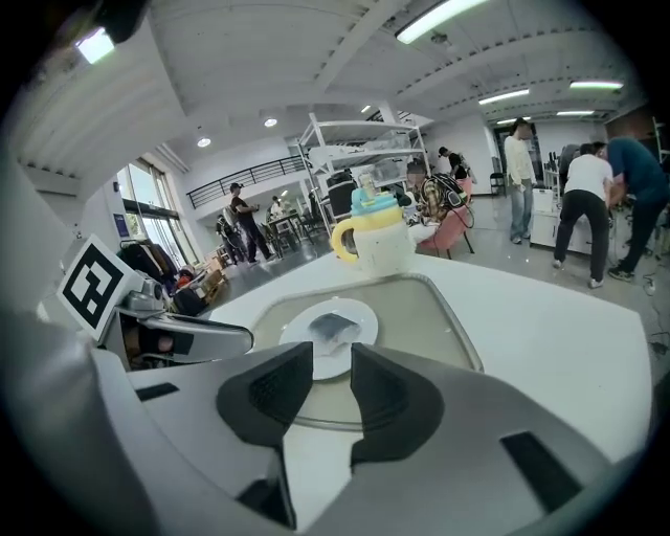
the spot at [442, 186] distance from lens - 122 centimeters
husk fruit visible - no
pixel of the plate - [297, 326]
